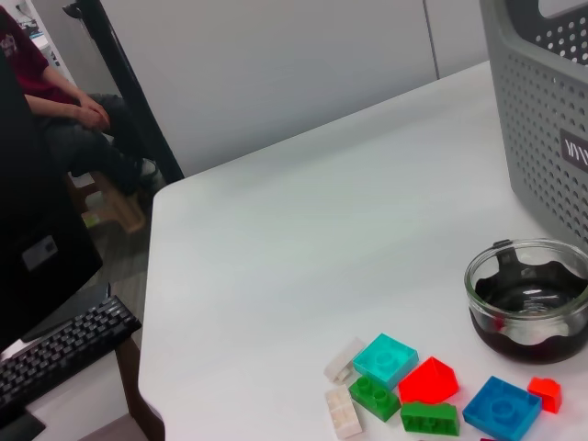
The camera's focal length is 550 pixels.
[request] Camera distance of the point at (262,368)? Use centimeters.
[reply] 41.0
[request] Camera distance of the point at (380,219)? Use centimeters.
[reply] 52.2
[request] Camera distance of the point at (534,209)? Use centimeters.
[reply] 42.9
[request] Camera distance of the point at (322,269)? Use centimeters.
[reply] 48.6
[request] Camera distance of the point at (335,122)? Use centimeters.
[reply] 75.5
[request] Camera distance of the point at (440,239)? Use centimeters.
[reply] 46.8
